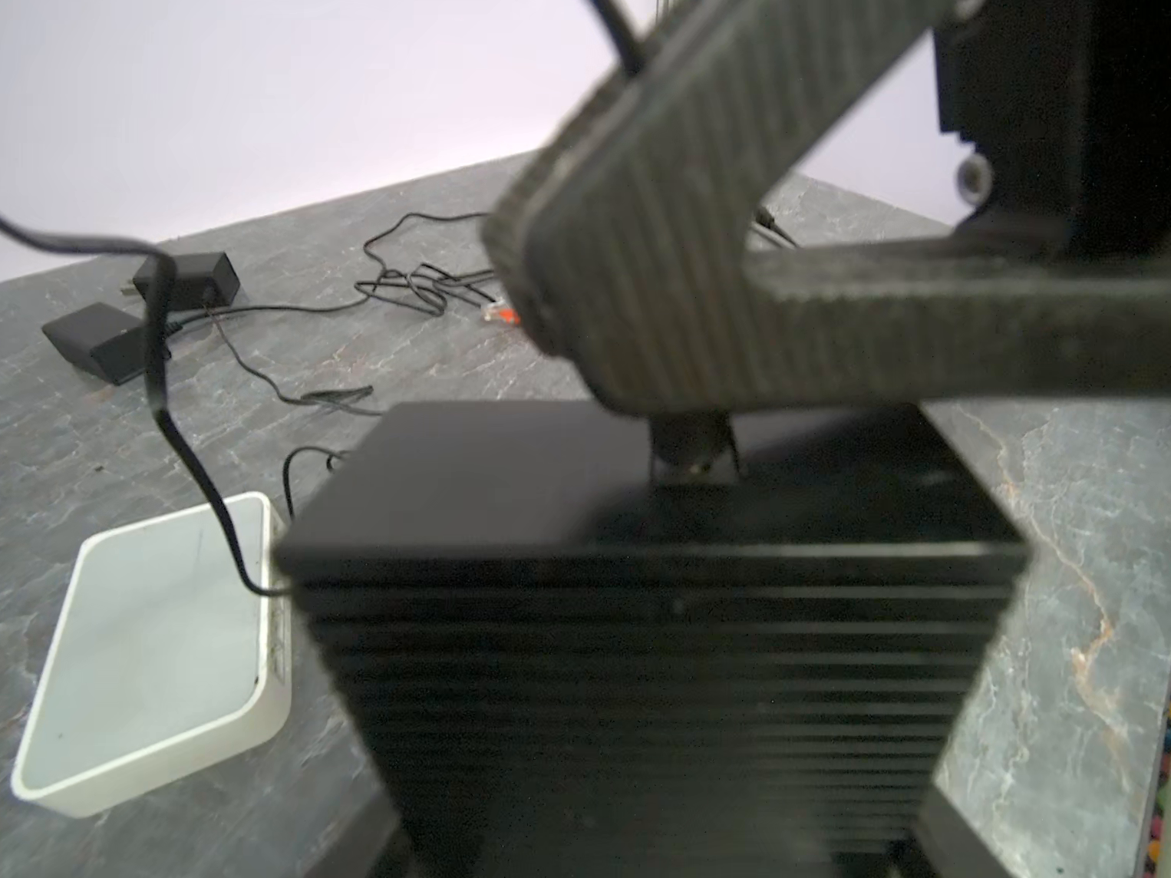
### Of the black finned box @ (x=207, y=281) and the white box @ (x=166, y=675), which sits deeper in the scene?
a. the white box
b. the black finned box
b

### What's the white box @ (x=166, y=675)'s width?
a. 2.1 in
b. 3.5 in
b

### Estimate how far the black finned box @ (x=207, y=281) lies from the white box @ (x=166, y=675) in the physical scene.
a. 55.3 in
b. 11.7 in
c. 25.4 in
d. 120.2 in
b

